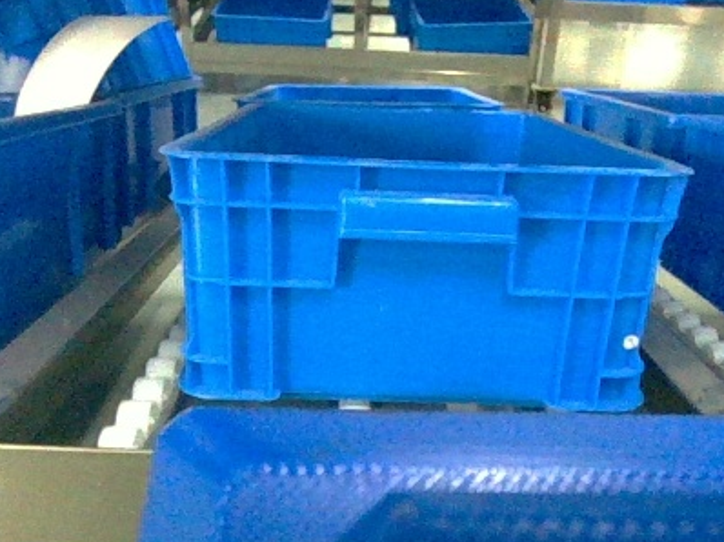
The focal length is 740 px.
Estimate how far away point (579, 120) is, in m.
1.110
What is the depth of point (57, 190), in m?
0.643
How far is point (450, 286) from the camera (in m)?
0.457
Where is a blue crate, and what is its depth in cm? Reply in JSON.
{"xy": [355, 230], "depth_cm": 42.6}
